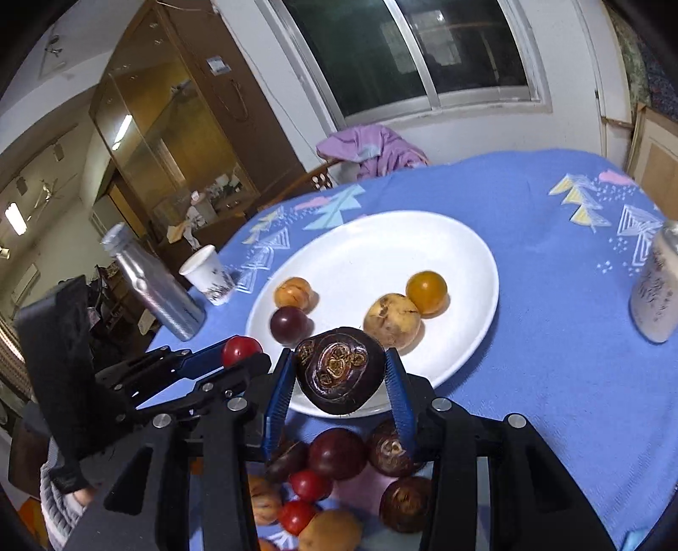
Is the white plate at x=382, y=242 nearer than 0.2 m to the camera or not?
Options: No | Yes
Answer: No
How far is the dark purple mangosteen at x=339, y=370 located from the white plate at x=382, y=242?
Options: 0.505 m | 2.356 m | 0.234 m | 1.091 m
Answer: 0.234 m
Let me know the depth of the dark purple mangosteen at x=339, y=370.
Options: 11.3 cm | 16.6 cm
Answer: 11.3 cm
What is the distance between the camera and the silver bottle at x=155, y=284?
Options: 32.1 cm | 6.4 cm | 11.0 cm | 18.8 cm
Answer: 32.1 cm
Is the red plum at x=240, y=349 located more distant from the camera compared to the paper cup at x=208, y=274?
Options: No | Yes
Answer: No
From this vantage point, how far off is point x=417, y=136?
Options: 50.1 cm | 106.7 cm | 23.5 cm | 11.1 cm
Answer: 106.7 cm
